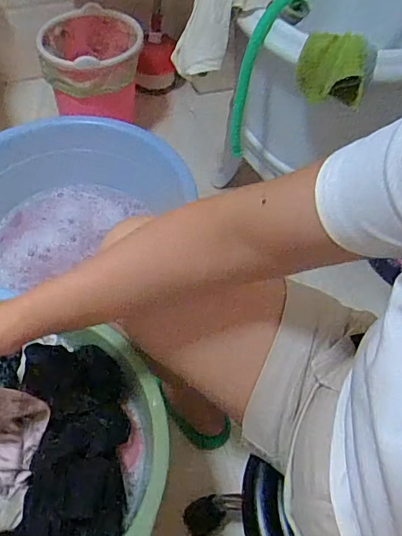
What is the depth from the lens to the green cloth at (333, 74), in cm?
65.4
